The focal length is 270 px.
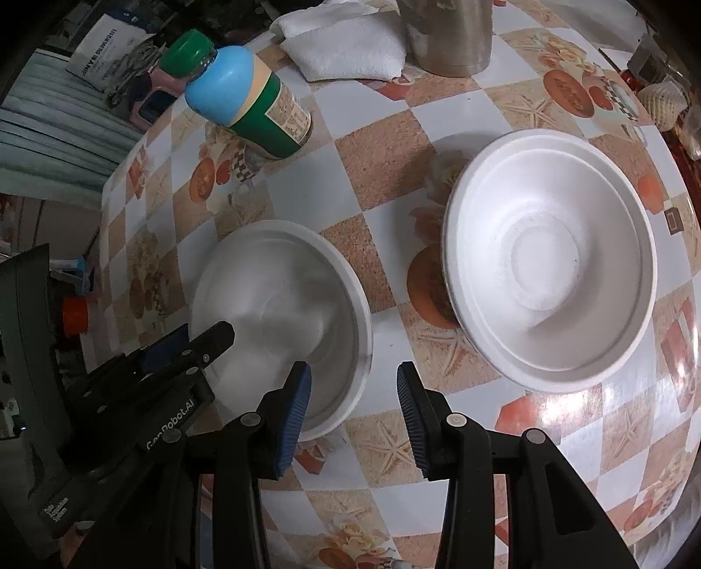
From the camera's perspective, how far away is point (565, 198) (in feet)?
0.381

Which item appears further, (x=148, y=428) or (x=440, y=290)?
(x=440, y=290)

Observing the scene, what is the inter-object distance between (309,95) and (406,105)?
0.089 meters

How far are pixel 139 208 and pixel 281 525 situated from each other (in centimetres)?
42.5

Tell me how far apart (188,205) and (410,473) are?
31.6 cm

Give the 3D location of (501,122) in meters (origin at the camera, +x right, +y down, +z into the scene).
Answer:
(0.105, -0.125, 0.140)

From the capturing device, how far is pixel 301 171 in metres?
0.187

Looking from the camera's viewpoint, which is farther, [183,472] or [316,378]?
[316,378]

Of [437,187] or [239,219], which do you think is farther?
[239,219]

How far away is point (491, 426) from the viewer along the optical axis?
147mm

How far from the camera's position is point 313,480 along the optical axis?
0.622 feet

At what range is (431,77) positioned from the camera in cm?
15.3

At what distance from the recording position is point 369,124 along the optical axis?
17.0cm

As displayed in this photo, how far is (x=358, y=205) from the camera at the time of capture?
0.174 metres

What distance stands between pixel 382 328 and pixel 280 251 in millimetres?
80

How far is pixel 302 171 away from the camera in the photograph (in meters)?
0.187

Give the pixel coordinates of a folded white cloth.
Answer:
(346, 48)

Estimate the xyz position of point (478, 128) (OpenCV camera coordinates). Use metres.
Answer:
(0.087, -0.118, 0.146)
